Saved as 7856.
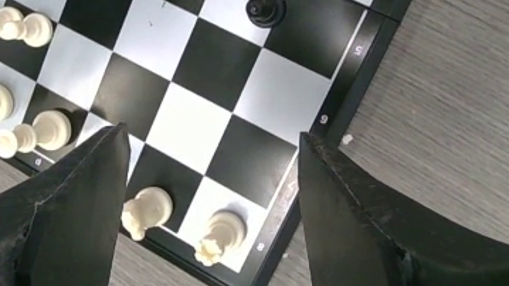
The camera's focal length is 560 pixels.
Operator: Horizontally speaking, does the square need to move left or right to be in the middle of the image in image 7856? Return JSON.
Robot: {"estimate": "right"}
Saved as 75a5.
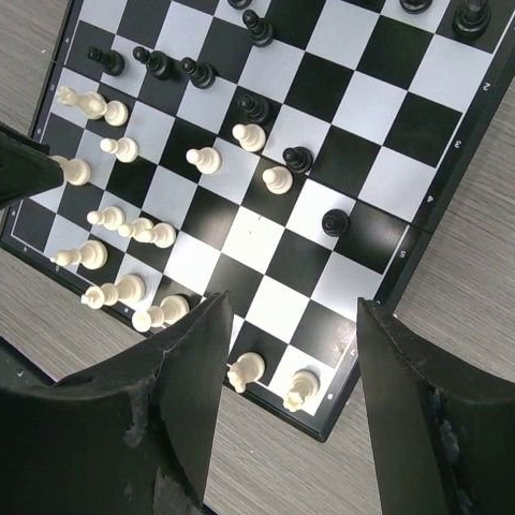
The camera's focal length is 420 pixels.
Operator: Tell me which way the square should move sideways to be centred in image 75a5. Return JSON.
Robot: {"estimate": "left"}
